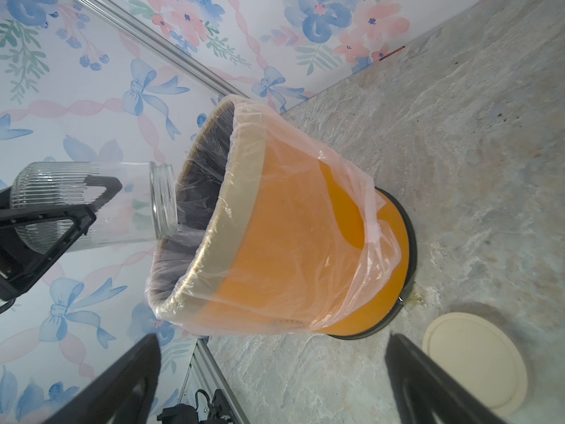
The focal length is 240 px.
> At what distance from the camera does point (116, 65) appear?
0.608 meters
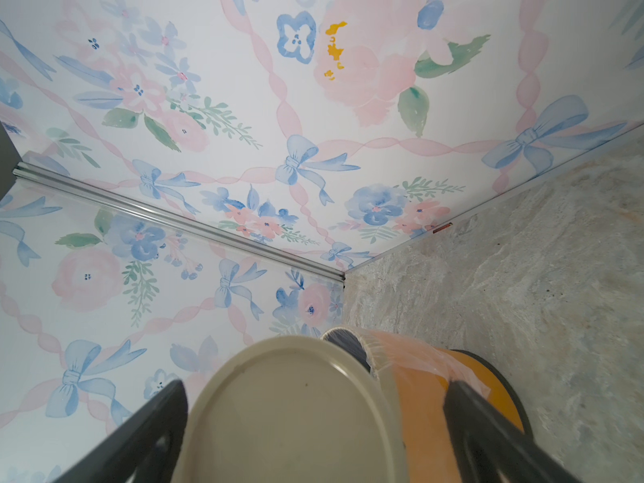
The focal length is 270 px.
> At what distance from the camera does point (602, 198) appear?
0.389 meters
